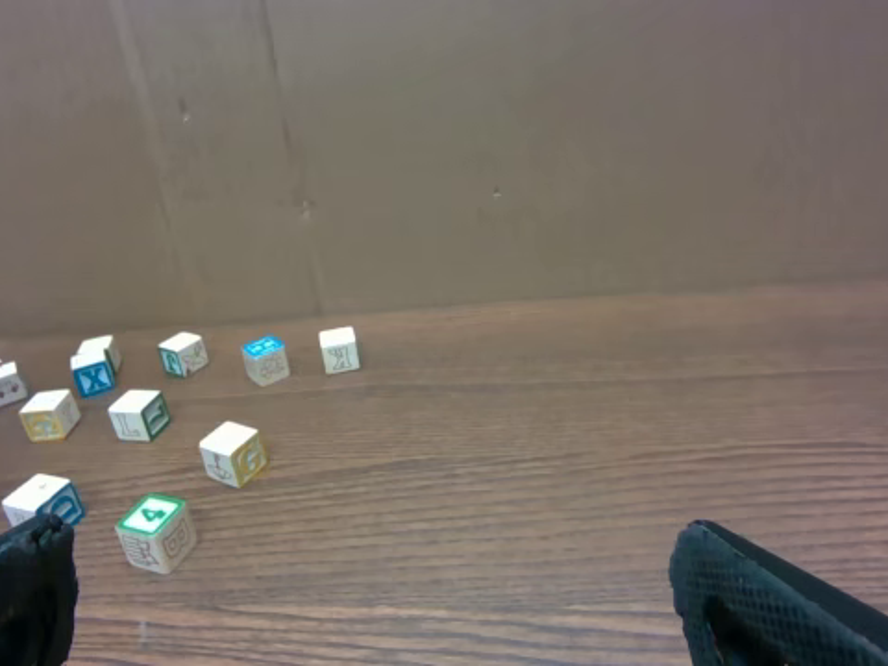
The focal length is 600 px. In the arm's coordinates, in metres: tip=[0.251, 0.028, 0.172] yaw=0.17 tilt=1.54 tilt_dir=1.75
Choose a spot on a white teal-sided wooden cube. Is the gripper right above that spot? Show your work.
White teal-sided wooden cube: pixel (156, 528)
Where the gripper would land: below the picture
Offset right in the picture ≈ -0.151 m
Offset up in the picture ≈ 0.180 m
Picture right, in the arm's axes = (cos(yaw), sin(yaw)) = (cos(0.17), sin(0.17)) = (0.986, 0.169)
Picture up, in the arm's axes = (-sin(yaw), cos(yaw)) = (-0.169, 0.986)
Move = offset right × picture right + offset up × picture up = -0.151 × (0.986, 0.169) + 0.180 × (-0.169, 0.986) = (-0.179, 0.152) m
Target = tip + move = (0.251, 0.028) + (-0.179, 0.152) = (0.072, 0.180) m
Distance to move = √((-0.179)² + 0.152²) = 0.235 m
Lined up (within 0.02 m)? 0.235 ≥ 0.02, so no
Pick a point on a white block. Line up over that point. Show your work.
White block: pixel (234, 452)
Where the gripper would land: below the picture
Offset right in the picture ≈ -0.123 m
Offset up in the picture ≈ 0.248 m
Picture right, in the arm's axes = (cos(yaw), sin(yaw)) = (cos(0.17), sin(0.17)) = (0.986, 0.169)
Picture up, in the arm's axes = (-sin(yaw), cos(yaw)) = (-0.169, 0.986)
Move = offset right × picture right + offset up × picture up = -0.123 × (0.986, 0.169) + 0.248 × (-0.169, 0.986) = (-0.163, 0.224) m
Target = tip + move = (0.251, 0.028) + (-0.163, 0.224) = (0.088, 0.252) m
Distance to move = √((-0.163)² + 0.224²) = 0.277 m
Lined up before moving (within 0.02 m)? 0.277 ≥ 0.02, so no
